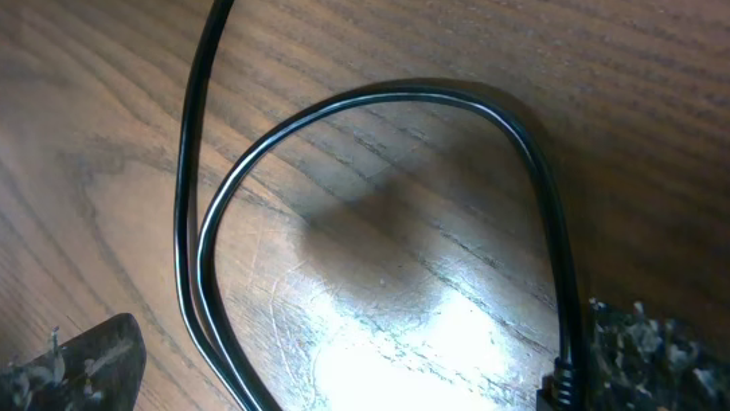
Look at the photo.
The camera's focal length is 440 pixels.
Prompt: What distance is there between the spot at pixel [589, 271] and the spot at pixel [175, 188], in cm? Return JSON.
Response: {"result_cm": 12.6}

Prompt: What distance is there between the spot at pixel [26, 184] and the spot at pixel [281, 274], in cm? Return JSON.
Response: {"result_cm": 14.0}

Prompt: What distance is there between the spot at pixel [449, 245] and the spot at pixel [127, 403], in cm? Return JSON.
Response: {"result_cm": 8.0}

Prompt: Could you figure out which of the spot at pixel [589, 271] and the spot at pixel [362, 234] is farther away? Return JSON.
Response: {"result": "spot at pixel [362, 234]"}

